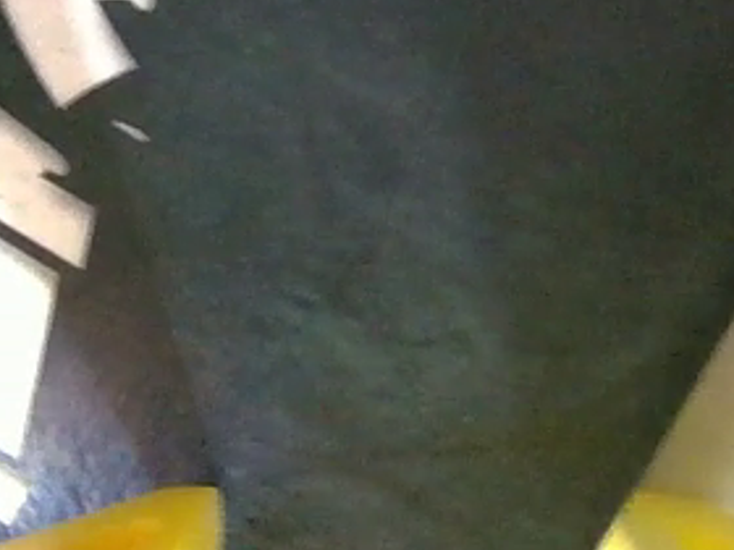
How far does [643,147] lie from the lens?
0.07 meters

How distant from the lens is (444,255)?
82 millimetres

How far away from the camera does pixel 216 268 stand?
9.2 cm

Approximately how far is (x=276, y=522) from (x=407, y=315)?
0.096ft

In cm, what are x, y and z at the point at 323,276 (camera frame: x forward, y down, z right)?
(8.7, 0.0, -0.4)

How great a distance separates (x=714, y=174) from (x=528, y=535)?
37mm

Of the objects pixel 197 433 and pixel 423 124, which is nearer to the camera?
pixel 423 124

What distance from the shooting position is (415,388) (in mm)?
89

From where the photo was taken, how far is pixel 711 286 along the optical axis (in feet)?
0.24

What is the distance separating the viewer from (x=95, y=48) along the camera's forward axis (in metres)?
0.09

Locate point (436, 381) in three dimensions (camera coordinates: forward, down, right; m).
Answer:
(0.088, 0.009, 0.006)

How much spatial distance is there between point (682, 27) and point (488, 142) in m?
0.02

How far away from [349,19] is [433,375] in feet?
0.10

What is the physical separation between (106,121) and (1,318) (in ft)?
0.09

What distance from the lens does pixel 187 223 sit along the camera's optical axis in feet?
0.30

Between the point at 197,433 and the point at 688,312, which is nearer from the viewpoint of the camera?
the point at 688,312

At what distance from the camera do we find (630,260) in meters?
0.08

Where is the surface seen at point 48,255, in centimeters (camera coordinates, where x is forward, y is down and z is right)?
(10.0, -0.2, -3.0)

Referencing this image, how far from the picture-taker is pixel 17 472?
117mm
